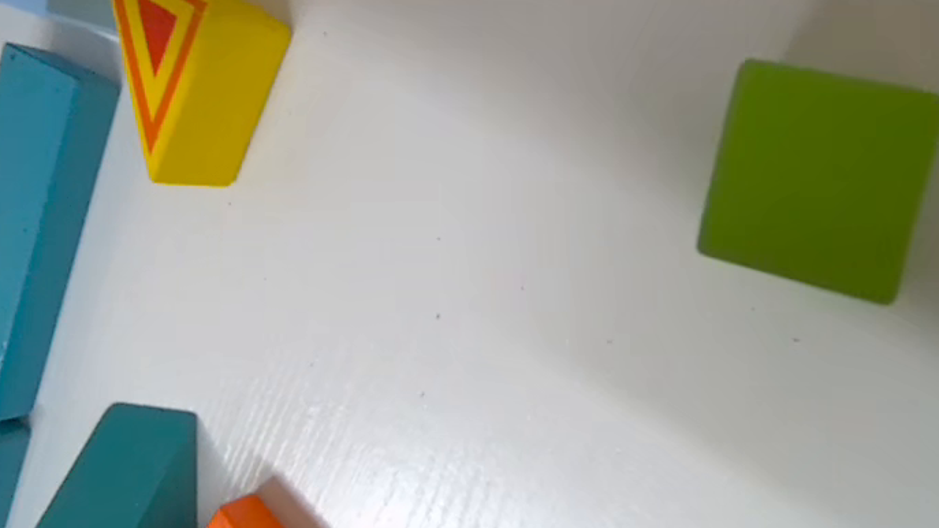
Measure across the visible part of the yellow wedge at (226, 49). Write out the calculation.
Actual span ≈ 3.7 cm
Endpoints: (127, 70), (290, 37)
Span in pixels = √((290 − 127)² + (70 − 37)²) = 166 px
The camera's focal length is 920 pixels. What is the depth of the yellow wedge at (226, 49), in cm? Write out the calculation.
Distance = focal length × actual span ÷ span in pixels = 920 × 3.7 ÷ 166 = 20.5 cm
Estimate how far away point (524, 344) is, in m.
0.19
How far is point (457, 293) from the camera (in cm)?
19.7
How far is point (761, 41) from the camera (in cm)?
17.1
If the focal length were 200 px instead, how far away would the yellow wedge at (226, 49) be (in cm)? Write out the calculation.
Distance = focal length × actual span ÷ span in pixels = 200 × 3.7 ÷ 166 = 4.5 cm
